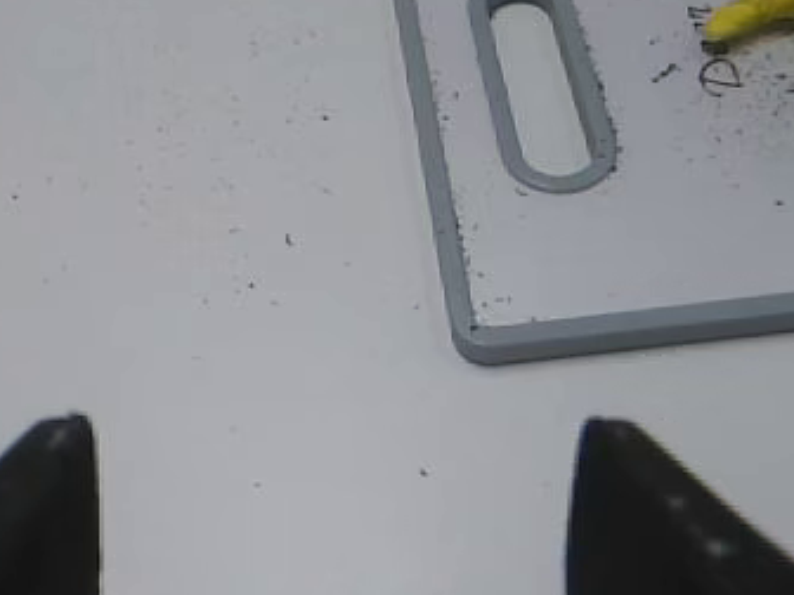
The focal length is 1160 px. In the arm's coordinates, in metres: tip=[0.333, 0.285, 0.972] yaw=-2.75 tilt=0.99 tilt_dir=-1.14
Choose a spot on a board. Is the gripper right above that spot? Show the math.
Board: at (660, 237)
Spot straight below the gripper: below the picture
Gap right in the picture: about 0.098 m
Gap up in the picture: about 0.172 m
Picture right, in the arm's axes = (cos(yaw), sin(yaw)) = (cos(-2.75), sin(-2.75)) = (-0.924, -0.382)
Picture up, in the arm's axes = (-sin(yaw), cos(yaw)) = (0.382, -0.924)
Move = gap right * picture right + gap up * picture up = 0.098 * (-0.924, -0.382) + 0.172 * (0.382, -0.924) = (-0.025, -0.196) m
Goal = tip + move = (0.333, 0.285) + (-0.025, -0.196) = (0.308, 0.089) m
Distance to move = sqrt((-0.025)^2 + (-0.196)^2) = 0.198 m
Lined up (within 0.02 m)? 0.198 >= 0.02, so no
